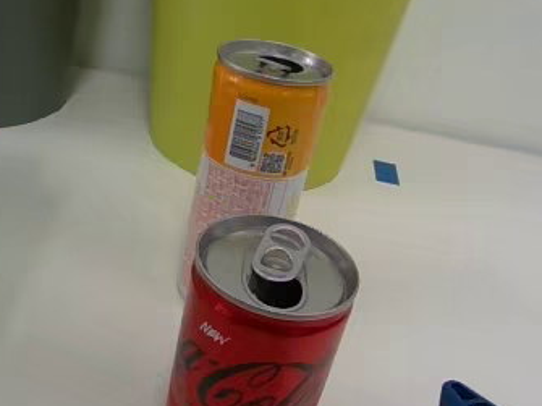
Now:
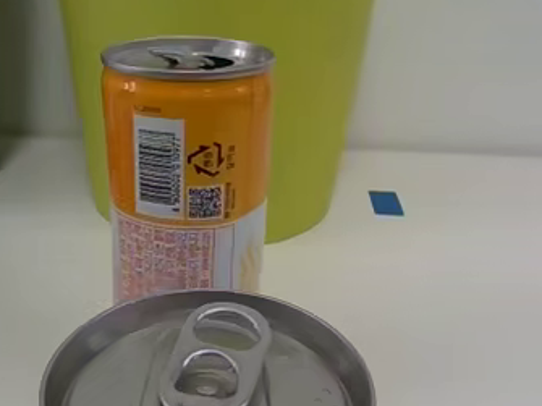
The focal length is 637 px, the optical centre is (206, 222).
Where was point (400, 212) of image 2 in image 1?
[396, 182]
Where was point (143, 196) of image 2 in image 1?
[231, 153]
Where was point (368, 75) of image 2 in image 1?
[389, 61]
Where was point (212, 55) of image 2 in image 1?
[289, 60]
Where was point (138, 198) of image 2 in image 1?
[227, 153]
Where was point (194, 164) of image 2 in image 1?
[271, 137]
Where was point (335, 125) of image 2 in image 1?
[358, 105]
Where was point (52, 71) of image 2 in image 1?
[122, 17]
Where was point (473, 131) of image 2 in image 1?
[469, 122]
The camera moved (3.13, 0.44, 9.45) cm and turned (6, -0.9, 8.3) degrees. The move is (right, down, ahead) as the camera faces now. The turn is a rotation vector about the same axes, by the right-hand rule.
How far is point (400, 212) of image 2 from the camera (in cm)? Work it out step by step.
Match in image 1: (396, 182)
Lens distortion: small
Corrected for the turn = (396, 182) rotated by (-6, 0.9, -8.3) degrees = (403, 221)
Shift in y = 221 - 212 = 9 px, too small to triangulate
Estimated depth ~ 40.9 cm
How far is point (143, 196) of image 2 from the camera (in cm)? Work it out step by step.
Match in image 1: (231, 153)
Lens distortion: small
Corrected for the turn = (231, 153) rotated by (-6, 0.9, -8.3) degrees = (235, 216)
Shift in x = 235 - 143 = 92 px
Pixels from centre = 235 - 206 = 29 px
Depth = (focal length * move right - pixels from centre * move ahead) / shift = (637 * 3.13 - 29 * 9.45) / 92 = (1993.81 - 274.05) / 92 = 1719.76 / 92 = 18.7 cm
